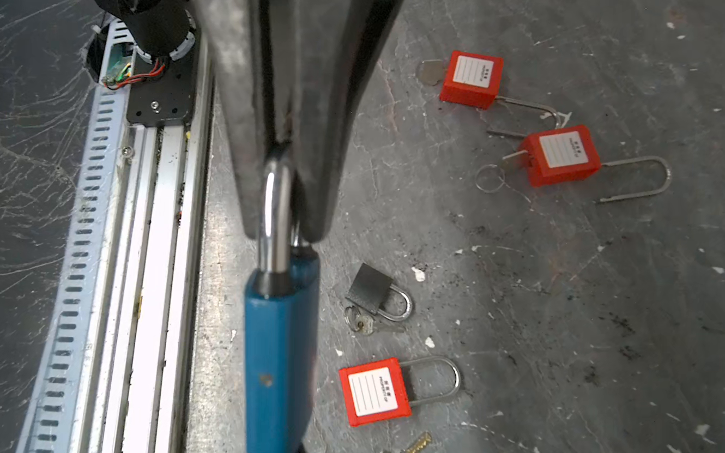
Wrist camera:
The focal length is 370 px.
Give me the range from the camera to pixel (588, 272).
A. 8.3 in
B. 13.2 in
B
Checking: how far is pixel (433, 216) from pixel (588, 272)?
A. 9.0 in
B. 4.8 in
B
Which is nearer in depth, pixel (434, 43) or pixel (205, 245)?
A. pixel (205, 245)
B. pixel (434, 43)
A
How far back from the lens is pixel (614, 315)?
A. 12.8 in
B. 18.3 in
A
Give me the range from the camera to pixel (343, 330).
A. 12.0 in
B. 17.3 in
A
